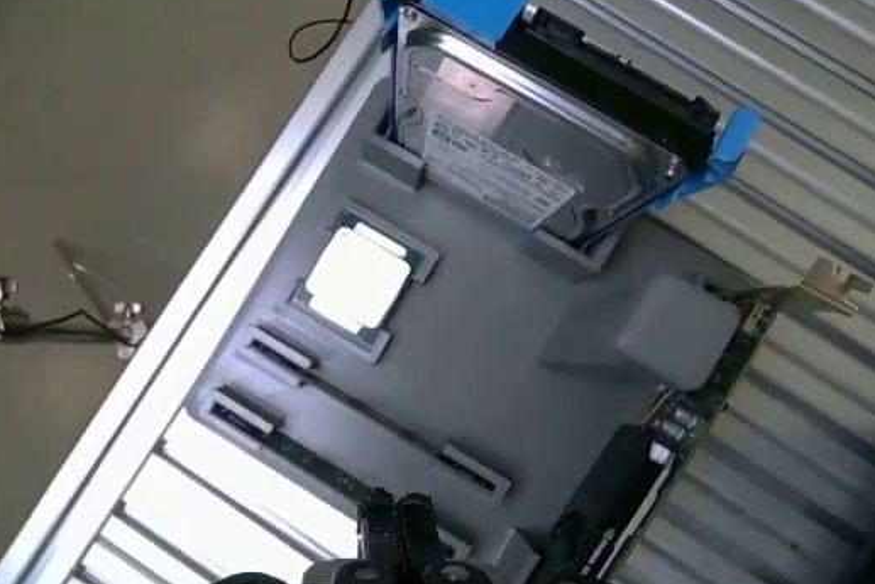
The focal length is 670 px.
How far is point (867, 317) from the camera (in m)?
0.33
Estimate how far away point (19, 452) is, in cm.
121.3
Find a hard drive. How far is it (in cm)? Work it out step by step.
Position in the image: (540, 126)
Endpoints: (397, 42), (663, 194)
Span in pixels = √((663 − 397)² + (194 − 42)²) = 306 px
Real span ≈ 9.9 cm
Depth = focal length × real span ÷ span in pixels = 670 × 9.9 ÷ 306 = 21.7 cm
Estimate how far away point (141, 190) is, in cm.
123.1
